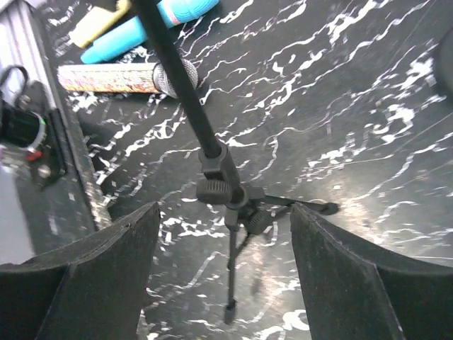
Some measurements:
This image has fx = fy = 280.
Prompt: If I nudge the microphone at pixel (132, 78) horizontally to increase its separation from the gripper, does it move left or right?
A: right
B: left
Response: B

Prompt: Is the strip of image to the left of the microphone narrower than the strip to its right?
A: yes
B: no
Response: A

